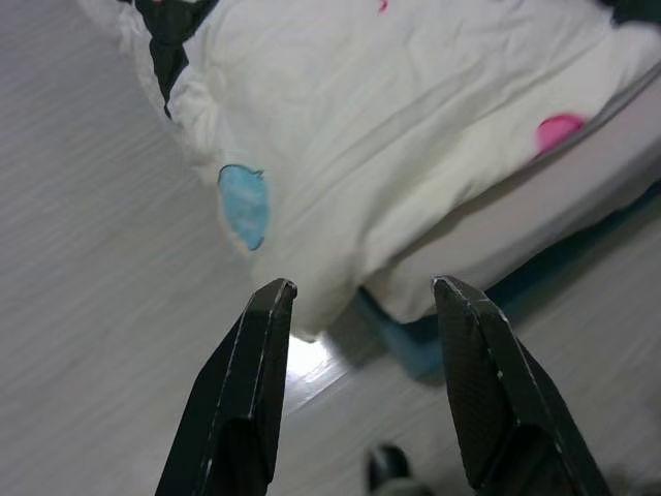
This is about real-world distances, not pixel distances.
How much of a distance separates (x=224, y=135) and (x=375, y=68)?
0.601 feet

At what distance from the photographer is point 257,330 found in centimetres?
8.3

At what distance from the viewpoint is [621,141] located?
1.351 ft

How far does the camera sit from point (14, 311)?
2.930 feet

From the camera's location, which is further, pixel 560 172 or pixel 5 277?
pixel 5 277

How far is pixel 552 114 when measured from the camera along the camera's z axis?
40.3cm

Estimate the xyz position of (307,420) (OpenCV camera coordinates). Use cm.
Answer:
(-5.4, 30.9, 76.2)

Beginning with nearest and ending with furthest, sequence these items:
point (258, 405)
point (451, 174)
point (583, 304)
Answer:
point (258, 405), point (451, 174), point (583, 304)

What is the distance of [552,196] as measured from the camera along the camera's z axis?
408 millimetres

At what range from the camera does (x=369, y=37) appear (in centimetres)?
42.8

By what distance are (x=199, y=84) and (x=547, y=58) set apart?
377mm

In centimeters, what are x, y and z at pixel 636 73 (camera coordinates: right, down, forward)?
(29.2, -17.0, 41.5)

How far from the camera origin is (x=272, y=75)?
1.438 feet

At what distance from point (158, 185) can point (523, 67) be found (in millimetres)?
783

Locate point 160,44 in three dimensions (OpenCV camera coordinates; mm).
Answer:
(-214, -246, 510)

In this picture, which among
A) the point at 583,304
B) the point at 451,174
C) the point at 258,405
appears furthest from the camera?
the point at 583,304

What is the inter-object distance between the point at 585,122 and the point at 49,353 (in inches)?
39.58

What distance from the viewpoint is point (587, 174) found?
40.9cm

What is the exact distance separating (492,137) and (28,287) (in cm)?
97.2

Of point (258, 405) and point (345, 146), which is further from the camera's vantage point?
point (345, 146)

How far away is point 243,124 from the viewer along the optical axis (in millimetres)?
458

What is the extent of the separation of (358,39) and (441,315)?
1.289ft
